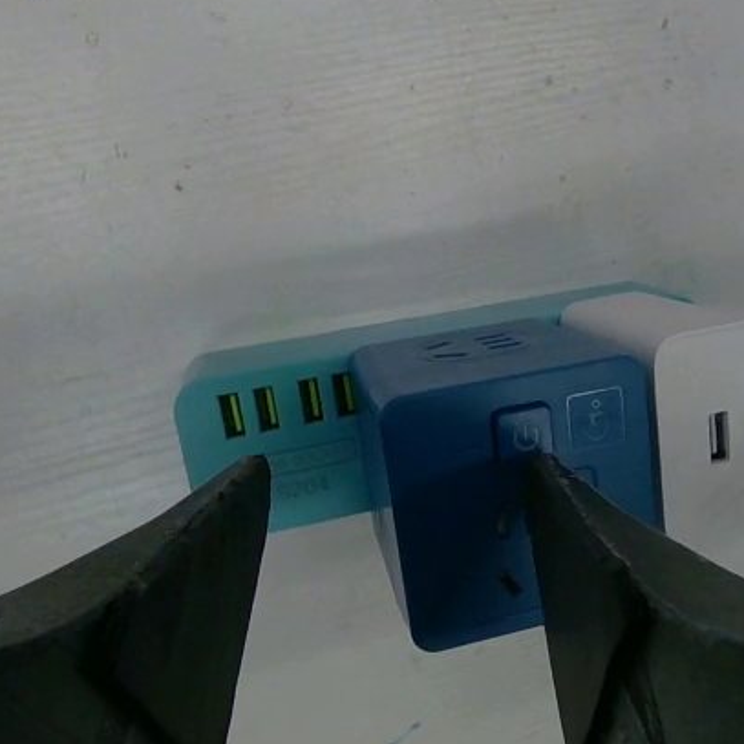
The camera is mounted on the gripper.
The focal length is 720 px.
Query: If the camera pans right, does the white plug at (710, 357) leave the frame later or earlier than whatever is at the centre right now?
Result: Later
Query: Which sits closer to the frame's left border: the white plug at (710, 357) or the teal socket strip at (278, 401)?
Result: The teal socket strip
